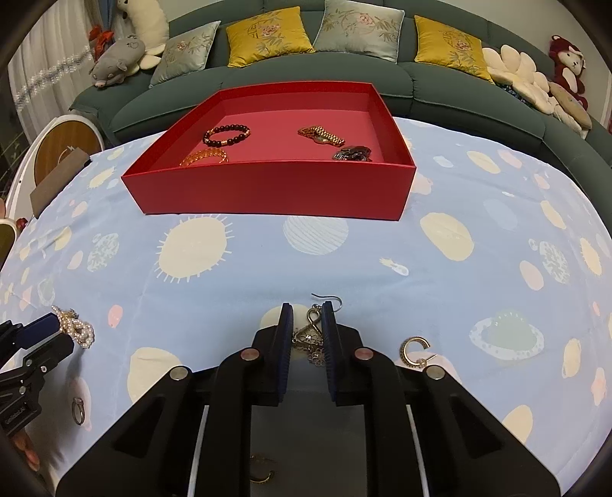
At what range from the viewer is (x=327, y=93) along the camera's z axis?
0.958ft

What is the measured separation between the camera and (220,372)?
0.067m

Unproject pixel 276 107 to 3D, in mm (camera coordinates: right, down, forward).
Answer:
(-46, -218, 316)

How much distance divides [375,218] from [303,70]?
2.584 feet

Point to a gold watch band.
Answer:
[320, 135]

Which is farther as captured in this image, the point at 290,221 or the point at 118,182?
the point at 118,182

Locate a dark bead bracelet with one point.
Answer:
(227, 136)

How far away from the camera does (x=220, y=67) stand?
837 mm

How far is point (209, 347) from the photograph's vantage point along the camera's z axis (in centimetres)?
11.8

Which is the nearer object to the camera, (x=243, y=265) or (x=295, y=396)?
(x=295, y=396)

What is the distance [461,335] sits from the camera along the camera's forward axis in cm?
11.0

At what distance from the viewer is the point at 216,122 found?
1.013ft

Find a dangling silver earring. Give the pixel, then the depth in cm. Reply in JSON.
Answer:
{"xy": [310, 333], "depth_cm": 12.1}

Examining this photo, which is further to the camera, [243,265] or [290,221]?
[290,221]

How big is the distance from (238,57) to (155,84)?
0.556m

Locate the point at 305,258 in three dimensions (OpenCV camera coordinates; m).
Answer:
(-0.001, 0.007, 0.153)

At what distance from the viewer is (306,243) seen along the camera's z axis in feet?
0.525

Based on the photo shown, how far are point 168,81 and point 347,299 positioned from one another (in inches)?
54.33

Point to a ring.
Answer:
[77,410]

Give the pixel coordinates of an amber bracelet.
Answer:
(205, 154)

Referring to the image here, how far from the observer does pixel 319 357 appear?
0.372 feet

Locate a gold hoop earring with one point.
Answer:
[415,350]

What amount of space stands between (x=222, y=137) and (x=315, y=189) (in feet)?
0.667
